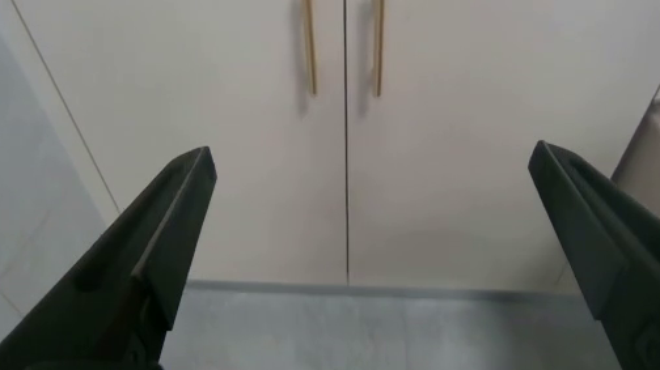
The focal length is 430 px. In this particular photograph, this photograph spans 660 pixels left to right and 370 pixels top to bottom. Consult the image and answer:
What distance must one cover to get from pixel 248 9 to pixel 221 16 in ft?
0.111

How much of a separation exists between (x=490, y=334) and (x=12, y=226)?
857 mm

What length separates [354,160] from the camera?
64.0 centimetres

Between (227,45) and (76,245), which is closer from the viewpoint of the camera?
(227,45)

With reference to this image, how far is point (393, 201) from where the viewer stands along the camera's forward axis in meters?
0.692

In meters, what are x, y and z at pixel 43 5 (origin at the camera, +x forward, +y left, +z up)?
(0.520, 0.351, 0.220)

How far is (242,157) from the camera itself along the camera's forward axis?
652mm

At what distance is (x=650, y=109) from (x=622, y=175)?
0.349 feet

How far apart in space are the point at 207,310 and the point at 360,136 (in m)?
0.574

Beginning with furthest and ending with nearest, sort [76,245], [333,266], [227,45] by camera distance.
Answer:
[333,266] → [76,245] → [227,45]

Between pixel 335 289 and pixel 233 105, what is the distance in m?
0.521

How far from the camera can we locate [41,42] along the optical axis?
551 millimetres

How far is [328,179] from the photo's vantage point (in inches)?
26.37

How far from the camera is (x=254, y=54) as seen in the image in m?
0.539

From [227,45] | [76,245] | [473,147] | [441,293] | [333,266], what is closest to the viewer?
[227,45]

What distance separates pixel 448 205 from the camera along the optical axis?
27.17 inches

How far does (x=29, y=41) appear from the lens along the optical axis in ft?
1.812

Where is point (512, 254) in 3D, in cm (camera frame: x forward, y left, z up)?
(75.8, -33.2, -12.7)

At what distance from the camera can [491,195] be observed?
0.668 meters

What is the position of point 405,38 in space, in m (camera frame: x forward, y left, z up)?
(0.511, -0.092, 0.178)

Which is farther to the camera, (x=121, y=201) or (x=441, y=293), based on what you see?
(x=441, y=293)

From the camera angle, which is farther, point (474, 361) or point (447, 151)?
point (474, 361)

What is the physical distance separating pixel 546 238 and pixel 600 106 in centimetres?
26.7
